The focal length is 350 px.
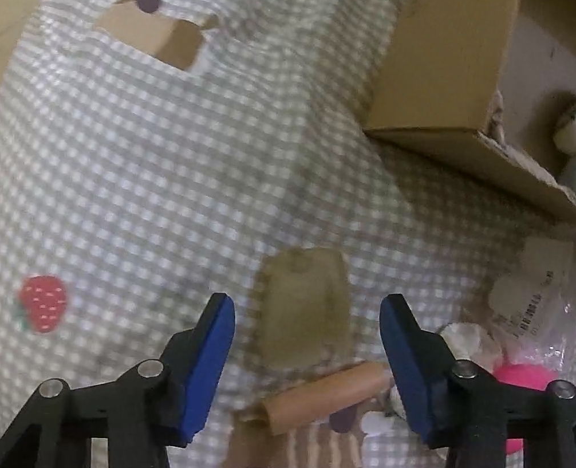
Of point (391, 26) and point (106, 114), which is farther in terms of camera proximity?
point (391, 26)

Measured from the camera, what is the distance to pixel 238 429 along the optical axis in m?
0.13

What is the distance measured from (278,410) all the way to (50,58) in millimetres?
198

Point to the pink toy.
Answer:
[520,380]

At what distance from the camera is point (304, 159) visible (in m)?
0.14

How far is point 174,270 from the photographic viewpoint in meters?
0.13

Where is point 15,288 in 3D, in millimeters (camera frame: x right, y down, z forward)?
(-116, 25, 116)

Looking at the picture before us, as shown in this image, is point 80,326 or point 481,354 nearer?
point 80,326

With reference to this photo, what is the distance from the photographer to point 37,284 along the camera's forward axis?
118mm

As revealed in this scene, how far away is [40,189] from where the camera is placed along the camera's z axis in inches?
4.93

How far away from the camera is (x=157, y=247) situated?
13.3 cm

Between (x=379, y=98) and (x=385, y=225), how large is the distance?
0.196 ft

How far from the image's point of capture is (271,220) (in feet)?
0.45

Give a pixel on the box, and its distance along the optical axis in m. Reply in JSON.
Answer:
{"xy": [472, 8], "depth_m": 0.084}

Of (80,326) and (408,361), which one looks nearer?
(408,361)

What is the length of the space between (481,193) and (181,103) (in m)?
0.15

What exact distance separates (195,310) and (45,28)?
181mm

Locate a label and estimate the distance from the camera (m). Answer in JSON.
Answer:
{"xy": [535, 294], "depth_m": 0.134}

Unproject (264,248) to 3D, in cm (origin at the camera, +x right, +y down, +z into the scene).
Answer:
(-0.9, 0.6, 13.6)

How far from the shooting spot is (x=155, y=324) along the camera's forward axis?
0.425 ft
